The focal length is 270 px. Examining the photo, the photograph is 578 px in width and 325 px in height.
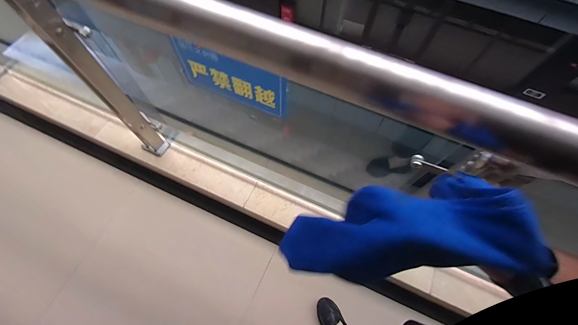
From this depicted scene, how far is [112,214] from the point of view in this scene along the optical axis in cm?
130.0

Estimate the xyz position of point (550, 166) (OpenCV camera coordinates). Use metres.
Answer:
(0.280, 0.004, 0.288)

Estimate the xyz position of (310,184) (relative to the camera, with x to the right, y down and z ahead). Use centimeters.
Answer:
(10.1, 10.3, 127.8)

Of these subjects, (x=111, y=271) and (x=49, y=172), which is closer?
(x=111, y=271)

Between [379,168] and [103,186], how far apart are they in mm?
1408

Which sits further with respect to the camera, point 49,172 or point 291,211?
point 49,172

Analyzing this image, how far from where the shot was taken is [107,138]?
54.81 inches

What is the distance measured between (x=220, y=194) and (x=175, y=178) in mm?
245

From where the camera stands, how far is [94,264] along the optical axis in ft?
3.983

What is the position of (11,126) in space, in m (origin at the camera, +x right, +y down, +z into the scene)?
(-1.652, -0.217, 1.600)

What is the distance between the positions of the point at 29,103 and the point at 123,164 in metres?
0.610

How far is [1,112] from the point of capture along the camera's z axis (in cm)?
160.9

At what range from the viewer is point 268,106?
669 millimetres

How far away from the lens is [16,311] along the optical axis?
1183 mm

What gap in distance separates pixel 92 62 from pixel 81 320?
1.055m

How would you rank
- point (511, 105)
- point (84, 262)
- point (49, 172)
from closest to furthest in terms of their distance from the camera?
point (511, 105) → point (84, 262) → point (49, 172)

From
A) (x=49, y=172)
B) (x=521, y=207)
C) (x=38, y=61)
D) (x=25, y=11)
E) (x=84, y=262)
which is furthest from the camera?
(x=38, y=61)

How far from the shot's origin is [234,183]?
1.300 m

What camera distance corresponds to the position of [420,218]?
0.233 meters

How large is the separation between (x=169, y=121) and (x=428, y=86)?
50.68 inches

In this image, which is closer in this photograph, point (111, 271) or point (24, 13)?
point (24, 13)

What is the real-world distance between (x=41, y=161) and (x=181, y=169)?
2.511 ft

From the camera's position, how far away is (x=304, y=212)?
4.022 feet
